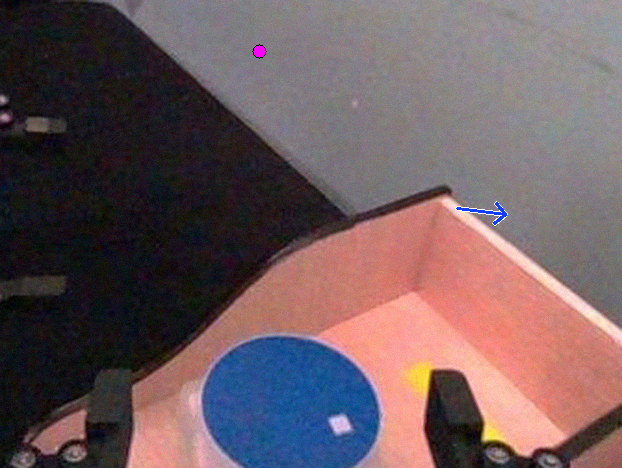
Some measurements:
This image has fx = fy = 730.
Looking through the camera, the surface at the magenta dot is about 56.1 centimetres away.
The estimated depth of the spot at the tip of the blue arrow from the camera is 41.4 centimetres.
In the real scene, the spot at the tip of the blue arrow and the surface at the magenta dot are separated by 24.6 centimetres, point to point.
